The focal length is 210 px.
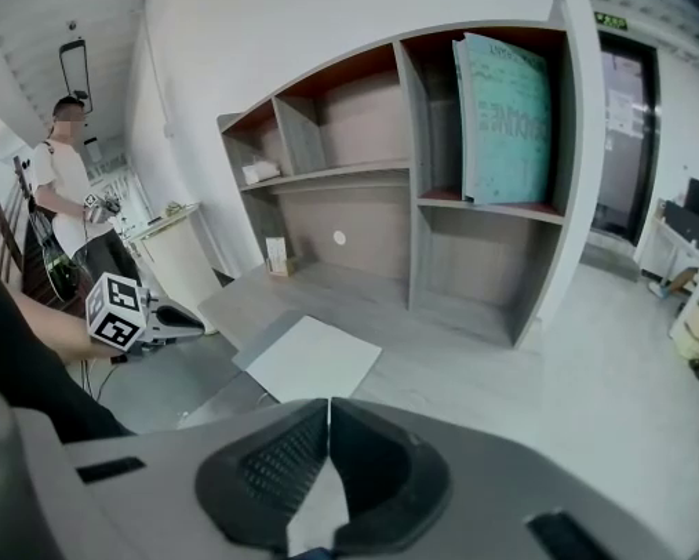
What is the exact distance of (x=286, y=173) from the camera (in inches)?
26.54

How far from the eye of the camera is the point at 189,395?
2.660 feet

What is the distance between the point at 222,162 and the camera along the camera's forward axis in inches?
33.25

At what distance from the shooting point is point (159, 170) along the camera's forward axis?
149.9cm

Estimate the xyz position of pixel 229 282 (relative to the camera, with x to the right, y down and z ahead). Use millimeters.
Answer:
(-1054, 7, 1658)

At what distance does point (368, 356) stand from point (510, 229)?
414 millimetres

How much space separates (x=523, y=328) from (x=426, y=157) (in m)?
0.388

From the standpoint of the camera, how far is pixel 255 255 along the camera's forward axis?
114.6 centimetres

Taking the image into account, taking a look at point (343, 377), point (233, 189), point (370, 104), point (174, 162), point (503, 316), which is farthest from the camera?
point (174, 162)

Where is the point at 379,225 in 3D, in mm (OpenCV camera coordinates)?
(88, -157, 592)

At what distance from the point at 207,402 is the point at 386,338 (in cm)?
85.2

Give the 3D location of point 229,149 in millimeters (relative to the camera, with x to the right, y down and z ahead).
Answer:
(-403, -461, 593)

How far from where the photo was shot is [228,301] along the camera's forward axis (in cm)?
67.3

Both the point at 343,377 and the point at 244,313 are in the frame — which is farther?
the point at 244,313

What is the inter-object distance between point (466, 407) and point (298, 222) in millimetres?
767

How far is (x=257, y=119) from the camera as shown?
537 mm

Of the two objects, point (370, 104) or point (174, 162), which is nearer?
point (370, 104)

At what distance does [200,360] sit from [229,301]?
69.8 centimetres

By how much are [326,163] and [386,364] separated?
1.842 ft

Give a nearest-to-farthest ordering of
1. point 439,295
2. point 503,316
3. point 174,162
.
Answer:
point 503,316 → point 439,295 → point 174,162

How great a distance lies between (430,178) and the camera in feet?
1.363

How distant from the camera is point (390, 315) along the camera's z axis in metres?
0.522
